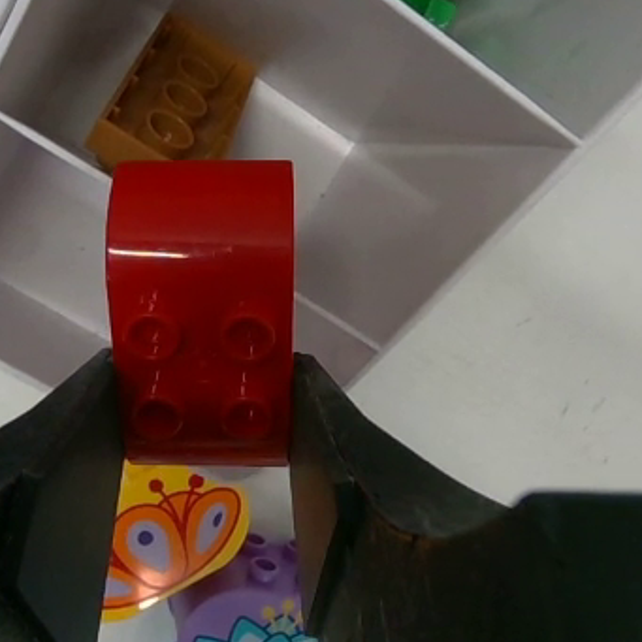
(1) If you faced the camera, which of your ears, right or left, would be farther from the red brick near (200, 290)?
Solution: Left
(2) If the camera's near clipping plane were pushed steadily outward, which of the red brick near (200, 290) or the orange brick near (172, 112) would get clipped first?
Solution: The red brick
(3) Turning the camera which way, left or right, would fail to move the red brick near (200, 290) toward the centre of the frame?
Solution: Right
